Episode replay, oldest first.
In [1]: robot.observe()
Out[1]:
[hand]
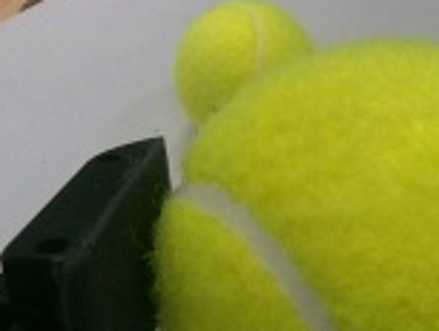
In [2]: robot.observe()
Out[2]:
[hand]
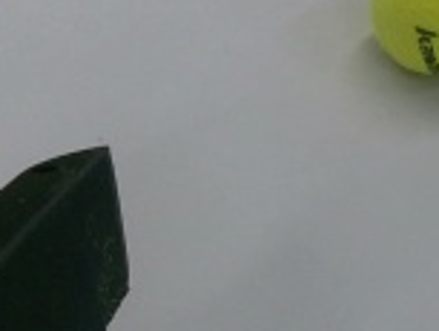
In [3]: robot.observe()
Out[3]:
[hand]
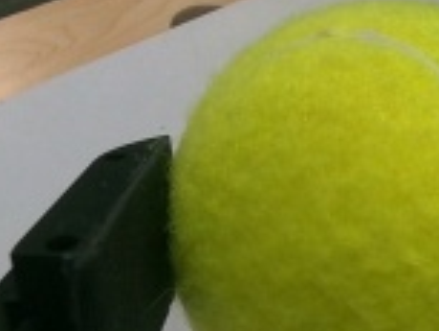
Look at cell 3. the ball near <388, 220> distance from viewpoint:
77 mm
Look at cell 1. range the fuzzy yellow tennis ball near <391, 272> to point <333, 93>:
26 mm
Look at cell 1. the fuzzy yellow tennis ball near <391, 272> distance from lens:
72 mm
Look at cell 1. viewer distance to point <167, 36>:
379 mm
